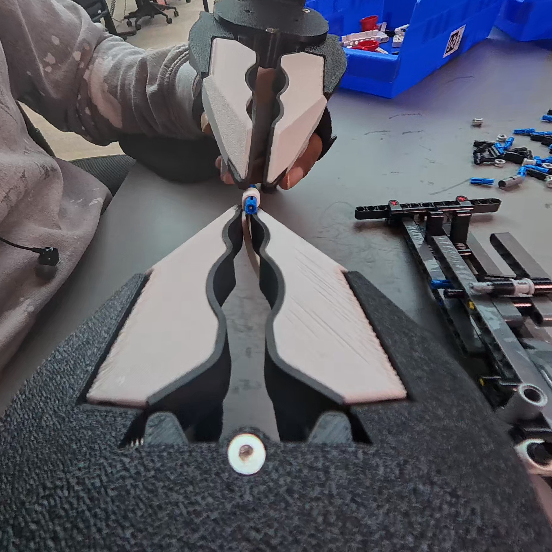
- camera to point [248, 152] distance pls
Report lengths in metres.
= 0.136
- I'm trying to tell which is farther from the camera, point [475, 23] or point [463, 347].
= point [475, 23]
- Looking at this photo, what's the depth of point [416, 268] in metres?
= 0.232
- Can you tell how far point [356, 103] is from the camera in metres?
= 0.397
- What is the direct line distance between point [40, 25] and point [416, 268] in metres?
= 0.391
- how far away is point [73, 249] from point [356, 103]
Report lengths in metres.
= 0.359
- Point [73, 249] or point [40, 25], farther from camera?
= point [40, 25]
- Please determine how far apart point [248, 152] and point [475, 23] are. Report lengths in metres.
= 0.501
